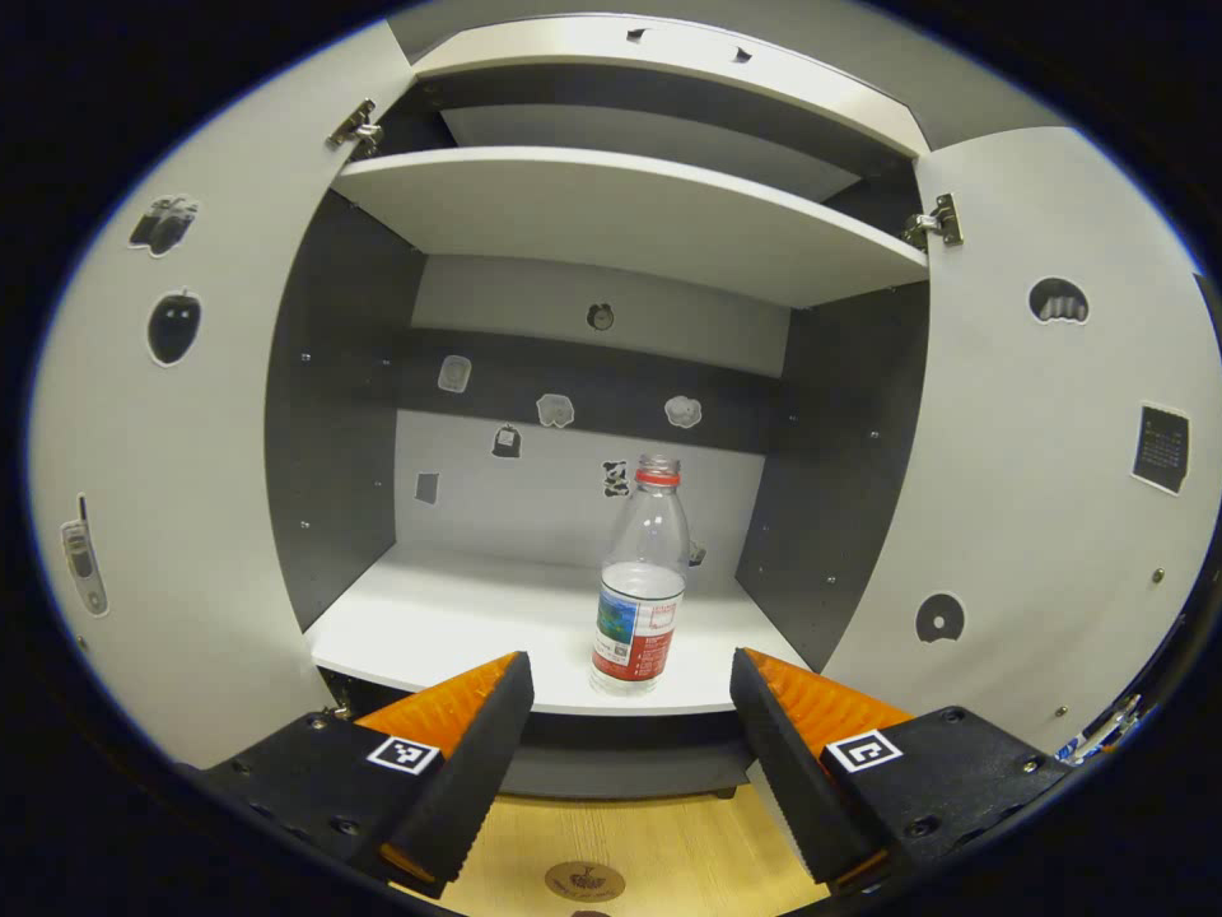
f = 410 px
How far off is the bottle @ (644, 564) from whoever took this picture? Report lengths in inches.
10.2 in
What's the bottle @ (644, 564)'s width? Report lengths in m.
0.057 m
